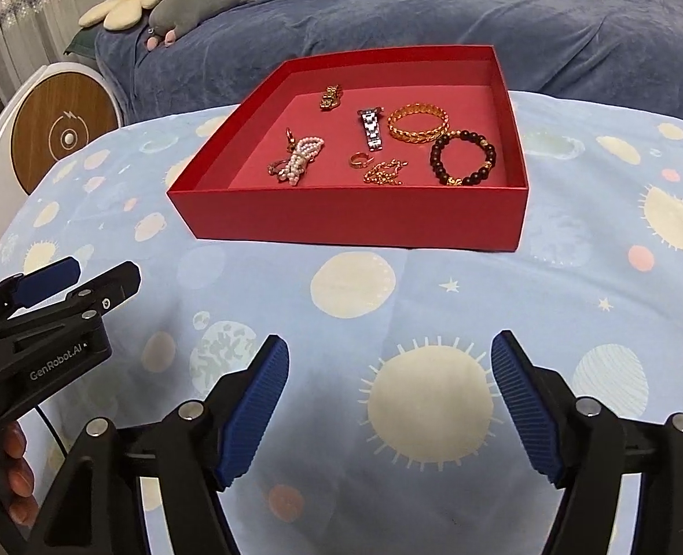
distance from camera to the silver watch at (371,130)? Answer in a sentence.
The silver watch at (371,130) is at a depth of 289 millimeters.
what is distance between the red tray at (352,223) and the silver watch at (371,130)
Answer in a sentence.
The red tray at (352,223) and the silver watch at (371,130) sit about 125 millimeters from each other.
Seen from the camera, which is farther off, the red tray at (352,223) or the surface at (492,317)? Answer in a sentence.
Out of the red tray at (352,223) and the surface at (492,317), the one further from the camera is the red tray at (352,223).
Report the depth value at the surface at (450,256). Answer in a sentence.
The z-distance from the camera to the surface at (450,256) is 207 millimeters.
